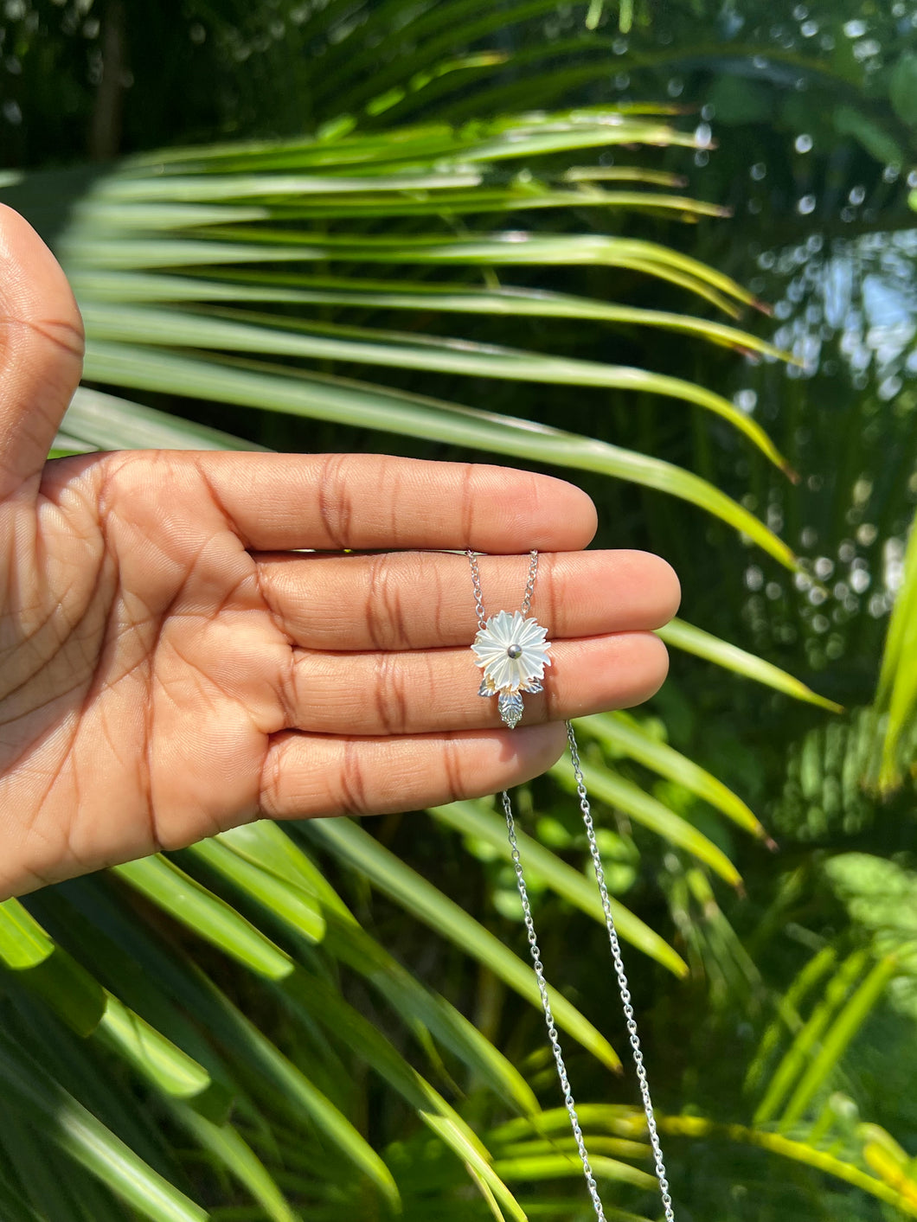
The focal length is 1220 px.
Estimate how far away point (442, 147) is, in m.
0.274
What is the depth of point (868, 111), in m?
0.328
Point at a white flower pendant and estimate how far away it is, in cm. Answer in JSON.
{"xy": [511, 660], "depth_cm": 22.6}
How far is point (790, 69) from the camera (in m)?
0.339
